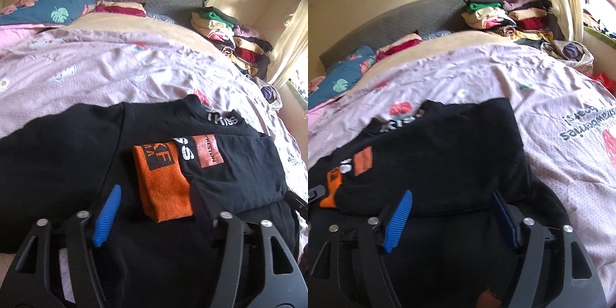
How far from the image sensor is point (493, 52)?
44.5 cm

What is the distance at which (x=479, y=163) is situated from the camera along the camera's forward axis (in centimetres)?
17.2

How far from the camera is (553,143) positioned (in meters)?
0.178

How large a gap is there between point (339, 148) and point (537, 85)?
1.570 ft

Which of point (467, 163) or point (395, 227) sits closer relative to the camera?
point (395, 227)

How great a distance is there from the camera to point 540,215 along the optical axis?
0.122 metres

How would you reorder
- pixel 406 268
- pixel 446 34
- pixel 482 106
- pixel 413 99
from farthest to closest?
1. pixel 446 34
2. pixel 413 99
3. pixel 482 106
4. pixel 406 268

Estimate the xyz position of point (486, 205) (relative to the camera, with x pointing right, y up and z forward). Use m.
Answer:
(0.026, -0.052, 0.141)

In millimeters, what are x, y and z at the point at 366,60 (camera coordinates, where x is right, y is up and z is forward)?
(-817, 829, 881)

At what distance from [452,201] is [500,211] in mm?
71

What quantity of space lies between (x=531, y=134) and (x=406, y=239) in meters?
0.211

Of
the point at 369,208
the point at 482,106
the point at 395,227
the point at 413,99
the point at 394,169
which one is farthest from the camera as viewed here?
the point at 413,99

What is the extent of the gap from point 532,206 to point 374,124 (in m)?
0.306

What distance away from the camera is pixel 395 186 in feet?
0.567

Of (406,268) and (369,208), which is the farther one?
(369,208)

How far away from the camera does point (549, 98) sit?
23.7 centimetres

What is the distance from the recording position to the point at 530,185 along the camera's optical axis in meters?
0.138

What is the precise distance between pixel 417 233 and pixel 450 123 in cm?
15.8

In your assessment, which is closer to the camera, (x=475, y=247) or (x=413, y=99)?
(x=475, y=247)

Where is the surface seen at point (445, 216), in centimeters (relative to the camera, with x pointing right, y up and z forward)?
(-1.7, -6.6, 14.5)

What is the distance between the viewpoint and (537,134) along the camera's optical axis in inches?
7.63

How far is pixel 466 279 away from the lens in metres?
0.097

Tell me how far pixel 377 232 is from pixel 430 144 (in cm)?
15.4
